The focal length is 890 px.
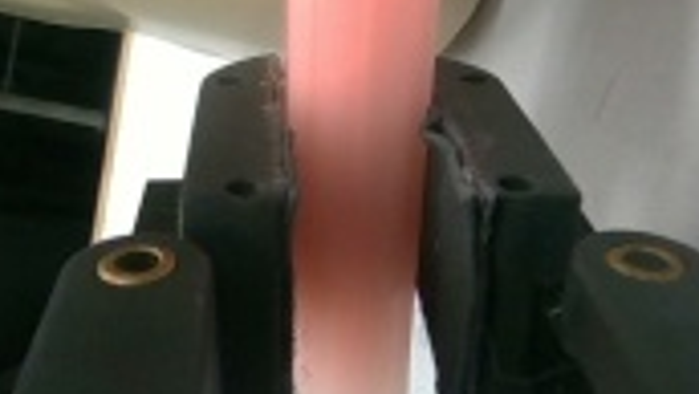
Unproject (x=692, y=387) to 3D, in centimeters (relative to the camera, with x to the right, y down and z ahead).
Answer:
(2.4, 1.3, 6.3)

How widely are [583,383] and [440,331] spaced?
0.058ft

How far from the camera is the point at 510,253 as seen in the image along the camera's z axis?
0.278 feet

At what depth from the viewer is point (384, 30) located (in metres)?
0.090

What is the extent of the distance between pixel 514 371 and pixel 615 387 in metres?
0.021

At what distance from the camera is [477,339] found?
0.290ft

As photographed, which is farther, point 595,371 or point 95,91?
point 95,91

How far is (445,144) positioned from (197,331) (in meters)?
0.038

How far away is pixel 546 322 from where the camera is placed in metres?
0.087

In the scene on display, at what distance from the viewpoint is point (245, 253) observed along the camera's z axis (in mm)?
84

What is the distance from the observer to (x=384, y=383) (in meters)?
0.108

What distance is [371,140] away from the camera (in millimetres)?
94

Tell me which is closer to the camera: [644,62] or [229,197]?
[229,197]

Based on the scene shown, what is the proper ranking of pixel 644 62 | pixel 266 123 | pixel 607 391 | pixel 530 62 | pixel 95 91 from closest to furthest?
pixel 607 391
pixel 266 123
pixel 644 62
pixel 530 62
pixel 95 91

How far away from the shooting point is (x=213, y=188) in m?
0.084

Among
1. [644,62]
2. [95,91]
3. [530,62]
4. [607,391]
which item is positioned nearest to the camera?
[607,391]

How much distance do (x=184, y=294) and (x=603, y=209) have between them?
0.256 ft

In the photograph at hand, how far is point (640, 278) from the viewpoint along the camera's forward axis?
0.078 meters

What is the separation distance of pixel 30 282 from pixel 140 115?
1.394 m

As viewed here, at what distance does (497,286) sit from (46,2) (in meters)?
0.092

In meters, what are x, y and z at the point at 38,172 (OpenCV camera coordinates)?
(-0.568, -0.045, 1.577)

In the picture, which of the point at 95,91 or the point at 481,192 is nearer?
the point at 481,192

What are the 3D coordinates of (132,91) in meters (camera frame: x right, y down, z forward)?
(-0.094, -0.045, 0.374)
